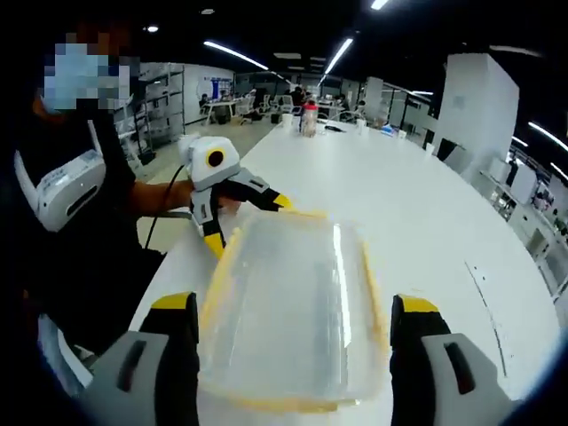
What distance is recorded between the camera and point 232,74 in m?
5.266

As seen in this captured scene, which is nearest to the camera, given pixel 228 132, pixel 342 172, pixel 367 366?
pixel 367 366

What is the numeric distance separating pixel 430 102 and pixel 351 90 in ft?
11.840

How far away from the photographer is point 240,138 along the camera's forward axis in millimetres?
3626

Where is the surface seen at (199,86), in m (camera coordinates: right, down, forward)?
(-3.035, -4.181, 4.365)

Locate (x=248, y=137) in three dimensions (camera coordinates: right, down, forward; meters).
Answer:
(-0.962, -1.706, 3.680)

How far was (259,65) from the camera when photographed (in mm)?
4956

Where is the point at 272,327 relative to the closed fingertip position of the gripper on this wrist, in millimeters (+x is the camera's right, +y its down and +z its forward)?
(-36, 70, 57)

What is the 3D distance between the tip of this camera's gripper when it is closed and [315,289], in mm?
112

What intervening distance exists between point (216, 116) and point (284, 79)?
9.039 feet

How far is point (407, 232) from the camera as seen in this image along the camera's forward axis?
0.341m

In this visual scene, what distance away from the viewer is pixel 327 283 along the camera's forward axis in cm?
24.1

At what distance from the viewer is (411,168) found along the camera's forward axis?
0.711 metres

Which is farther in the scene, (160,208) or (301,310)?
(160,208)

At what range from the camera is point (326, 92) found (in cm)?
540.0

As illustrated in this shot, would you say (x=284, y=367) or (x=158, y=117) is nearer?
(x=284, y=367)

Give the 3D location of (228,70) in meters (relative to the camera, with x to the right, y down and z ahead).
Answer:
(-2.471, -5.528, 5.163)

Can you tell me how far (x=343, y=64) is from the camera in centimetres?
434.6

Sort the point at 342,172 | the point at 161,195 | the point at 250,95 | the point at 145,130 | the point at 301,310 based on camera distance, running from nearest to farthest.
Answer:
the point at 301,310, the point at 161,195, the point at 342,172, the point at 145,130, the point at 250,95

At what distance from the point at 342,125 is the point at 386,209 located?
1.314m

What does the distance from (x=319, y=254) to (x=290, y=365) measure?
17.0cm

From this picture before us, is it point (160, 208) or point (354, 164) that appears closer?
point (160, 208)

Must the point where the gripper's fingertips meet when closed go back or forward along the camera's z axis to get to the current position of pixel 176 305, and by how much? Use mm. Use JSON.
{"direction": "back", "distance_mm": 47}

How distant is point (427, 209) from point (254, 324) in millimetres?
507

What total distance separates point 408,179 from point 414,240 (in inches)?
14.49

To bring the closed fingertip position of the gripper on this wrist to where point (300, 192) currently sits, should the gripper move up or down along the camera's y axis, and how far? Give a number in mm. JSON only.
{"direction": "up", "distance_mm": 113}

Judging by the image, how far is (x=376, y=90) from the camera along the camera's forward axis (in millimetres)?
4594
